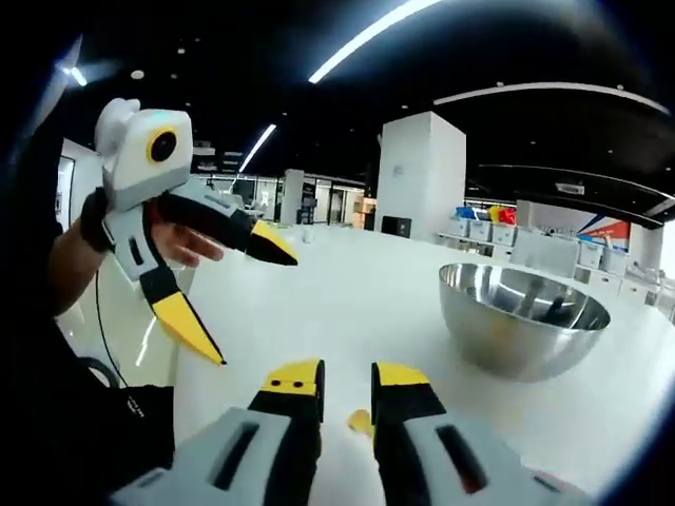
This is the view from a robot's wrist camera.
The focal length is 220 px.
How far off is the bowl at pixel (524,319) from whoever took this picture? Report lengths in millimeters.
99 mm.

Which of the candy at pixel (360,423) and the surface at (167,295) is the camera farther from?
The candy at pixel (360,423).

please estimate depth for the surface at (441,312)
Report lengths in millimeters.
329 mm.

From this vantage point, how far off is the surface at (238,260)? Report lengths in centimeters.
51.9 cm.

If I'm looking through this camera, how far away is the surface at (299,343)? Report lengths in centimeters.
22.3 cm.

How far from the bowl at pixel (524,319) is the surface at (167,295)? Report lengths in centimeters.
21.2 cm.

